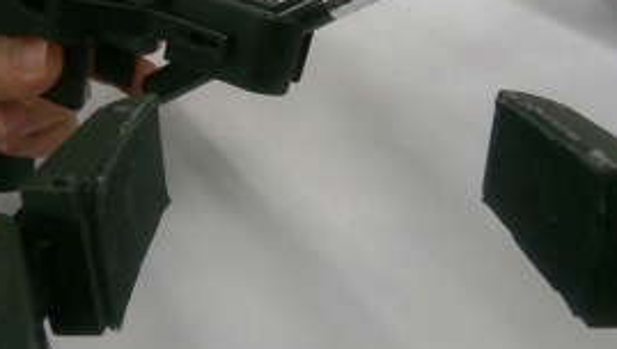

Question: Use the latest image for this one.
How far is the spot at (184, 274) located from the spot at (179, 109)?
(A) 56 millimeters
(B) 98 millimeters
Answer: (B)

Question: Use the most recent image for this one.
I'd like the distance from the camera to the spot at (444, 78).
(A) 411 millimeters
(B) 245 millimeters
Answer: (B)

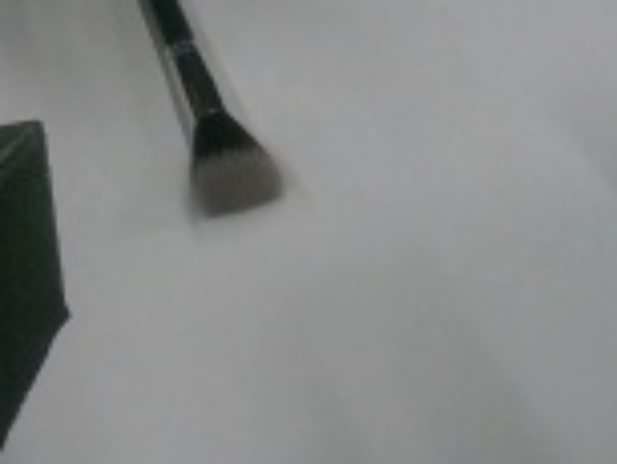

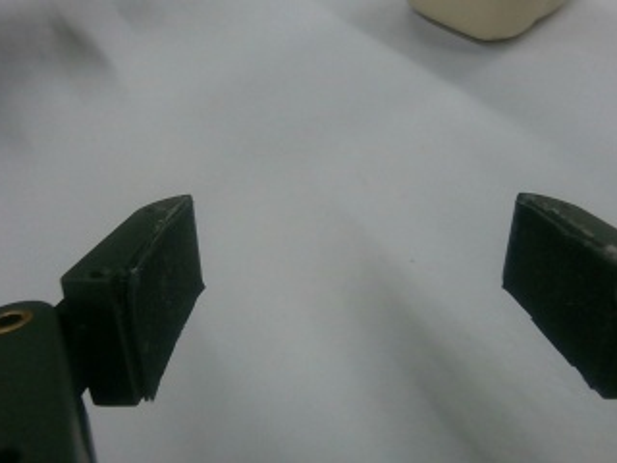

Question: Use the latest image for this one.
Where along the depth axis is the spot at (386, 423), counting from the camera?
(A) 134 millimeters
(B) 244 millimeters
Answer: (A)

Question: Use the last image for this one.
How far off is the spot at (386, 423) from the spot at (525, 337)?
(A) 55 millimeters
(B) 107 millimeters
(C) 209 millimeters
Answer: (A)

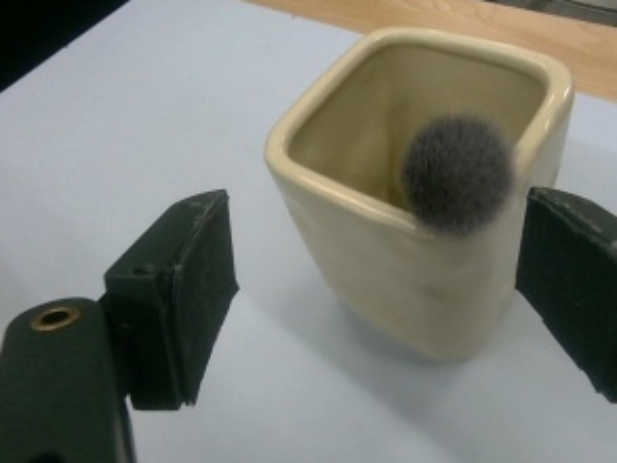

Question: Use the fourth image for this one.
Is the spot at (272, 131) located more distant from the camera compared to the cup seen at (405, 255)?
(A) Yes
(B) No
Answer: (A)

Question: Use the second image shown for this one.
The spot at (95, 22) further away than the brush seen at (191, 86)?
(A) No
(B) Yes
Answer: (B)

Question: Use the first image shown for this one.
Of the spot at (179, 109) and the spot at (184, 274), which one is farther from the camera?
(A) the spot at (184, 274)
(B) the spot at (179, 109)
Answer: (B)

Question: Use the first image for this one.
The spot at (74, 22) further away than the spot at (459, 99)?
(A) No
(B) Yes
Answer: (A)

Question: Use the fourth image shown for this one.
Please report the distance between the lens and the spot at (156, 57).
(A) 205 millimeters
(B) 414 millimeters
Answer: (B)

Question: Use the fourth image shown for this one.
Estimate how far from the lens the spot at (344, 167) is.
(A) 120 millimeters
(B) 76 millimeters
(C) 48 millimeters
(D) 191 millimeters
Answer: (D)

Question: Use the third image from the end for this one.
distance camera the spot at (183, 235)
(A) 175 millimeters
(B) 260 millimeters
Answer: (B)

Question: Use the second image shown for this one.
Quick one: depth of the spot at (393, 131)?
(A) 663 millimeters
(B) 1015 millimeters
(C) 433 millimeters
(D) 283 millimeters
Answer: (D)

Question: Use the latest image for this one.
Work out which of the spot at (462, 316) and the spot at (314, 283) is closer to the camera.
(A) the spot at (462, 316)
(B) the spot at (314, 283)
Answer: (A)

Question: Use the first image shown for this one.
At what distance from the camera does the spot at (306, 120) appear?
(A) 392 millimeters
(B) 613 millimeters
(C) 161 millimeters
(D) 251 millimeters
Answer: (D)

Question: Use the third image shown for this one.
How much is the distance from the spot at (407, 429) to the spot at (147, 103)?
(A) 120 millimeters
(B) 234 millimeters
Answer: (B)

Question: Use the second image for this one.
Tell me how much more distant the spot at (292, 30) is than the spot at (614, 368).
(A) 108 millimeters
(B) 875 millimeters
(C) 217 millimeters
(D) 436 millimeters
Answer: (A)

